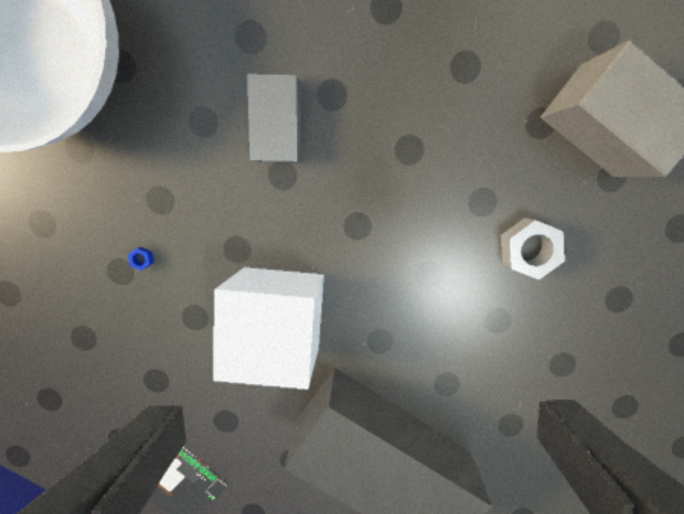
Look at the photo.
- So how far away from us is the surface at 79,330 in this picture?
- About 28.5 cm
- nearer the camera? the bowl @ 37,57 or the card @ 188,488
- The bowl
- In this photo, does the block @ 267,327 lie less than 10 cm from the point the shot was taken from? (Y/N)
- N
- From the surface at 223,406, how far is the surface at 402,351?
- About 13.7 cm
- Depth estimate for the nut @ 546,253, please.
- About 24.8 cm
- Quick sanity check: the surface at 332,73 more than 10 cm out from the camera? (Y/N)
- Y
